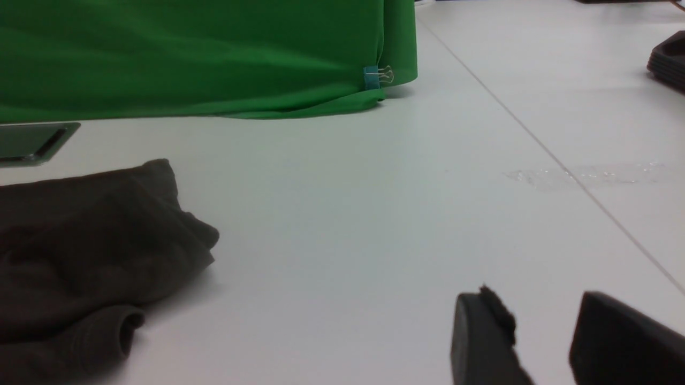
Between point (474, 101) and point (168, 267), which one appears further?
point (474, 101)

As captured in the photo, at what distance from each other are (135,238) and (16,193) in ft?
0.675

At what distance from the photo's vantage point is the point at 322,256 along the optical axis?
1.234 feet

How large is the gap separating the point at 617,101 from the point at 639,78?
0.385 ft

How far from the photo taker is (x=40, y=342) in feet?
0.971

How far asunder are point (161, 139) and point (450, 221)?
337mm

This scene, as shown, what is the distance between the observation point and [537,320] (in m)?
0.320

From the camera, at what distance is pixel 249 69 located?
1.998ft

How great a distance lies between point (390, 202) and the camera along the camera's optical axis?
439 millimetres

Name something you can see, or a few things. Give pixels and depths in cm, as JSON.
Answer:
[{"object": "shirt", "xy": [90, 230], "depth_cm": 32.6}]

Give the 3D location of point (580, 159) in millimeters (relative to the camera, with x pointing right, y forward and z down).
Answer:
(248, 505, -43)

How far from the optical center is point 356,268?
0.364 m

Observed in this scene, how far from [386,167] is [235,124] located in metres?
0.203

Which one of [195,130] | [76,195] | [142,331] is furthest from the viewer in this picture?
[195,130]

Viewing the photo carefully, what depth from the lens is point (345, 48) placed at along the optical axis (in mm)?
612

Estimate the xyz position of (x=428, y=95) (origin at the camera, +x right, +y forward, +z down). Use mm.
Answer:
(120, 661, -143)

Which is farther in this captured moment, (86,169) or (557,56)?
(557,56)

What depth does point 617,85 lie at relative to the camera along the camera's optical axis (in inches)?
27.09
